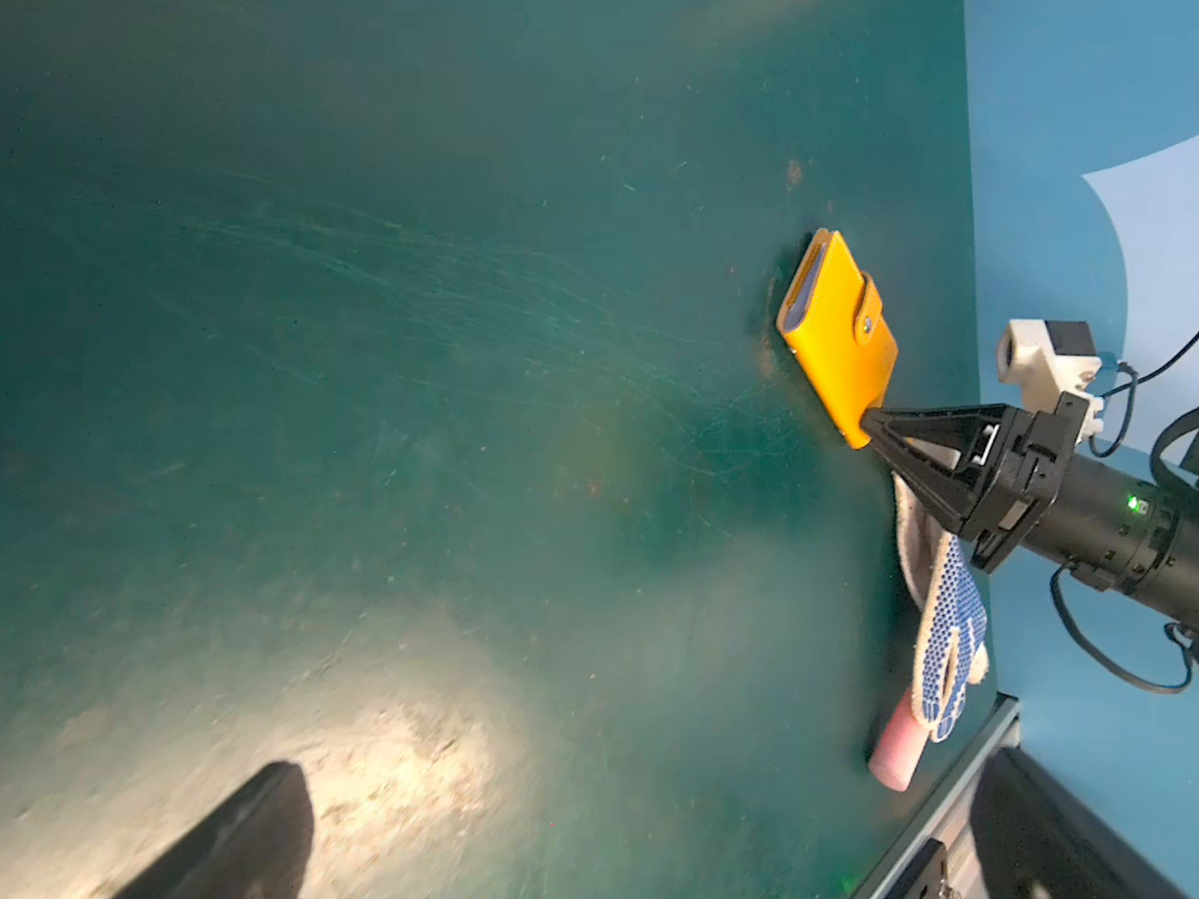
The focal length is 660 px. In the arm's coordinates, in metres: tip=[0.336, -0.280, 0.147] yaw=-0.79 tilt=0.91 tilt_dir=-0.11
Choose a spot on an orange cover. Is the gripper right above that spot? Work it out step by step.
Orange cover: pixel (835, 330)
Where the gripper would land: (296, 628)
Error right in the picture ~ 0.285 m
Error up in the picture ~ 0.112 m
Picture right, in the arm's axes = (cos(yaw), sin(yaw)) = (cos(-0.79), sin(-0.79)) = (0.704, -0.710)
Picture up, in the arm's axes = (-sin(yaw), cos(yaw)) = (0.710, 0.704)
Move = error right * picture right + error up * picture up = 0.285 * (0.704, -0.710) + 0.112 * (0.710, 0.704) = (0.280, -0.124) m
Goal = tip + move = (0.336, -0.280) + (0.280, -0.124) = (0.616, -0.404) m
Distance to move = sqrt(0.280**2 + (-0.124)**2) = 0.306 m
Lined up (within 0.02 m)? 0.306 >= 0.02, so no
